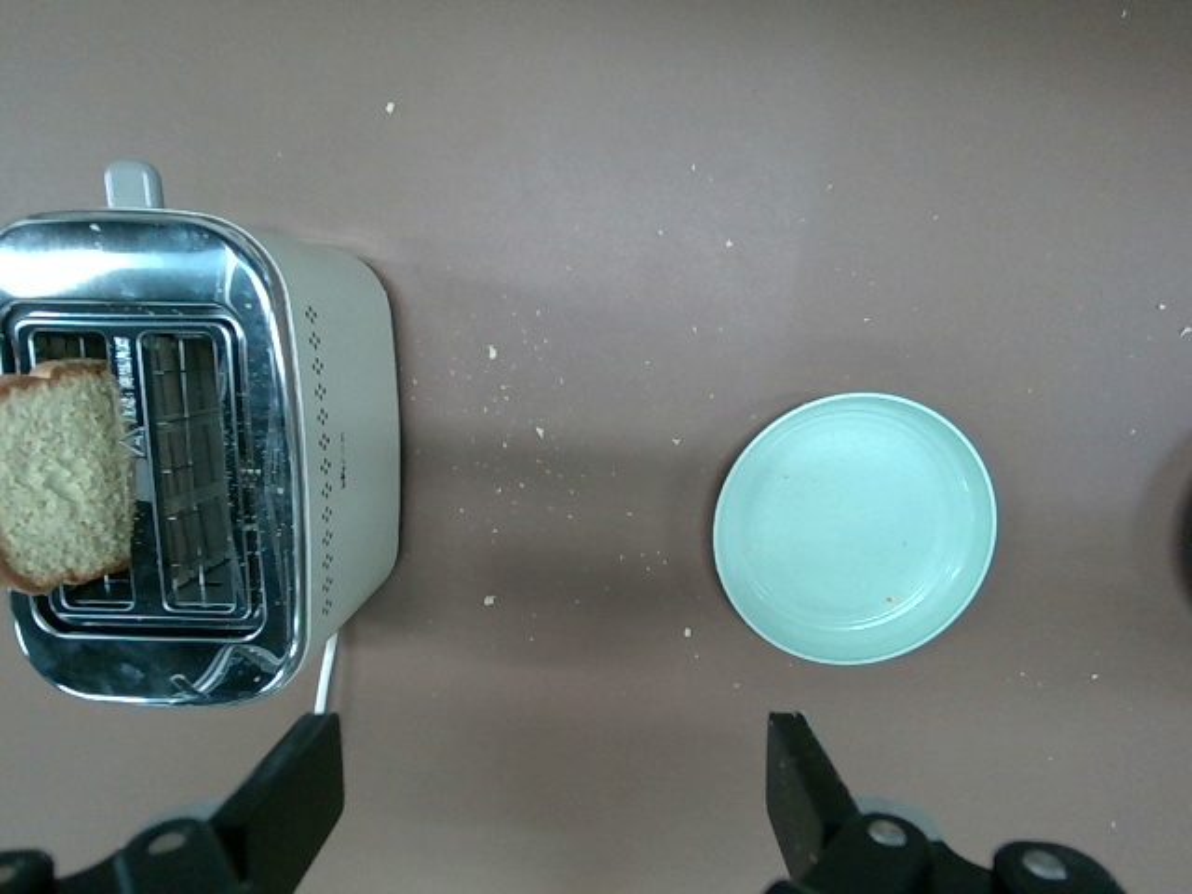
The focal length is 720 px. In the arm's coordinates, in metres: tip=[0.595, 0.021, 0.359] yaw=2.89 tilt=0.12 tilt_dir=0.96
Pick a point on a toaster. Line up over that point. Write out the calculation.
Toaster: pixel (347, 449)
Spot straight below the gripper: (609, 439)
Offset right in the image ≈ -0.146 m
Offset up in the image ≈ 0.017 m
Image right, in the arm's axes = (cos(yaw), sin(yaw)) = (cos(2.89), sin(2.89)) = (-0.969, 0.249)
Image up, in the arm's axes = (-sin(yaw), cos(yaw)) = (-0.249, -0.969)
Move = offset right × image right + offset up × image up = -0.146 × (-0.969, 0.249) + 0.017 × (-0.249, -0.969) = (0.137, -0.053) m
Target = tip + move = (0.595, 0.021) + (0.137, -0.053) = (0.732, -0.032) m
Distance to move = √(0.137² + (-0.053)²) = 0.147 m
Lined up before the move (within 0.02 m)? 0.147 ≥ 0.02, so no
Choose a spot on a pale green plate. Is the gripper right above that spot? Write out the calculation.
Pale green plate: pixel (853, 528)
Spot straight below the gripper: (609, 439)
Offset right in the image ≈ 0.177 m
Offset up in the image ≈ -0.067 m
Image right, in the arm's axes = (cos(yaw), sin(yaw)) = (cos(2.89), sin(2.89)) = (-0.969, 0.249)
Image up, in the arm's axes = (-sin(yaw), cos(yaw)) = (-0.249, -0.969)
Move = offset right × image right + offset up × image up = 0.177 × (-0.969, 0.249) + (-0.067) × (-0.249, -0.969) = (-0.155, 0.109) m
Target = tip + move = (0.595, 0.021) + (-0.155, 0.109) = (0.440, 0.130) m
Distance to move = √((-0.155)² + 0.109²) = 0.189 m
Lined up (within 0.02 m)? 0.189 ≥ 0.02, so no
